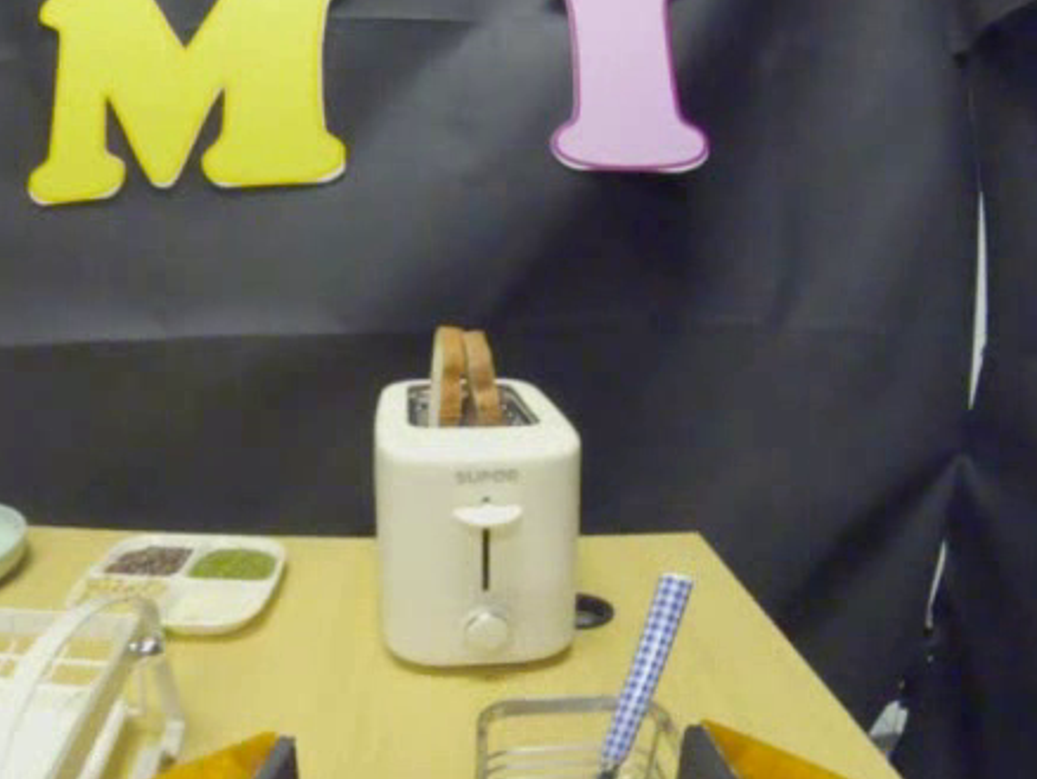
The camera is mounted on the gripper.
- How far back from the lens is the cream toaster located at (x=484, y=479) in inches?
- roughly 17.3 inches
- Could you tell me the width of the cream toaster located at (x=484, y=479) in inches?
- roughly 4.8 inches
